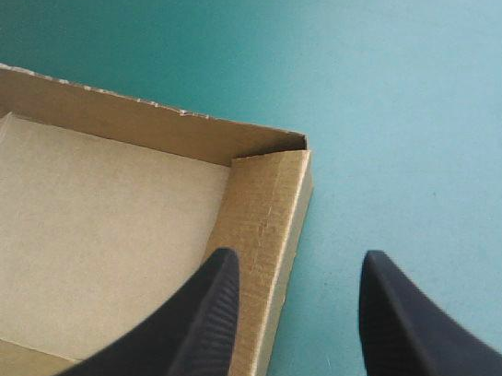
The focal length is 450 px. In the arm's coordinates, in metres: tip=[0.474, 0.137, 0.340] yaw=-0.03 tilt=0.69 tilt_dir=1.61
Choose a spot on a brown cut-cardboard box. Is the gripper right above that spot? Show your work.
Brown cut-cardboard box: pixel (123, 188)
Where the gripper would land: (310, 304)
Error right in the picture ~ -0.161 m
Error up in the picture ~ 0.091 m
Picture right, in the arm's axes = (cos(yaw), sin(yaw)) = (cos(-0.03), sin(-0.03)) = (1.000, -0.030)
Picture up, in the arm's axes = (-sin(yaw), cos(yaw)) = (0.030, 1.000)
Move = error right * picture right + error up * picture up = -0.161 * (1.000, -0.030) + 0.091 * (0.030, 1.000) = (-0.158, 0.096) m
New position = tip + move = (0.474, 0.137) + (-0.158, 0.096) = (0.316, 0.233) m
Length of the move = sqrt((-0.158)**2 + 0.096**2) = 0.185 m
Lined up (within 0.02 m)? 0.185 >= 0.02, so no
